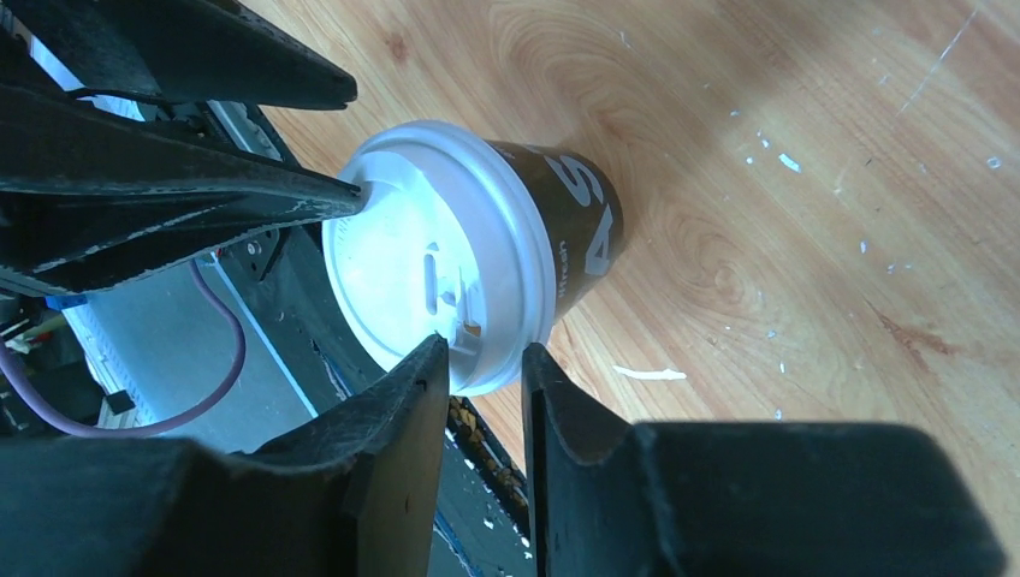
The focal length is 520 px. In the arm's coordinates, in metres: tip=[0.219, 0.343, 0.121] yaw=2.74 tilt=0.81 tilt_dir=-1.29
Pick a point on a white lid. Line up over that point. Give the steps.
White lid: pixel (433, 257)
Spot straight below the gripper: (484, 348)
Offset right in the image ~ -0.015 m
Offset up in the image ~ 0.026 m
Image right, in the arm's axes = (cos(yaw), sin(yaw)) = (cos(2.74), sin(2.74)) = (-0.920, 0.391)
Image up, in the arm's axes = (-sin(yaw), cos(yaw)) = (-0.391, -0.920)
Move = offset right * image right + offset up * image up = -0.015 * (-0.920, 0.391) + 0.026 * (-0.391, -0.920) = (0.004, -0.030) m
Goal = tip + move = (0.219, 0.343) + (0.004, -0.030) = (0.223, 0.313) m
Length of the move = sqrt(0.004**2 + (-0.030)**2) = 0.030 m
Lined up already (within 0.02 m)? 0.030 >= 0.02, so no
